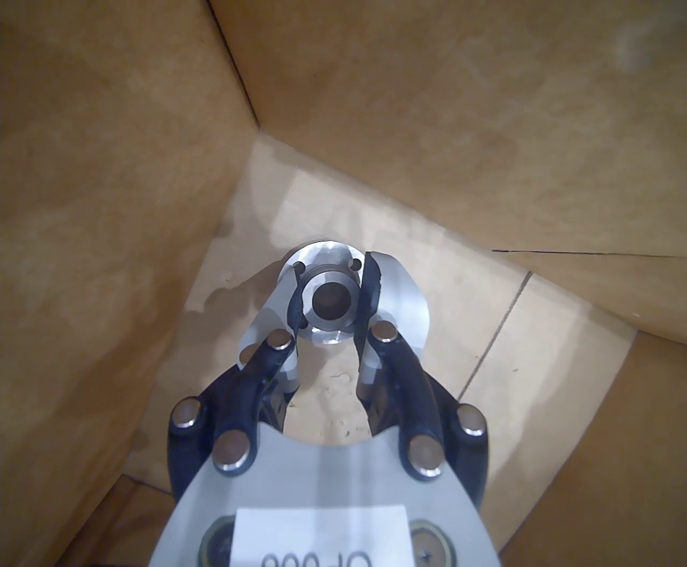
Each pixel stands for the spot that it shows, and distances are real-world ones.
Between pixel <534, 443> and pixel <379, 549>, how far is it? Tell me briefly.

Straight-line distance, pixel <379, 549> to pixel <534, 443>: 0.195 metres.

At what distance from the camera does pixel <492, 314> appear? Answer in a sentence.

In this image, the depth of pixel <492, 314> is roughly 0.149 metres.

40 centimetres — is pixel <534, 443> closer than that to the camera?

yes

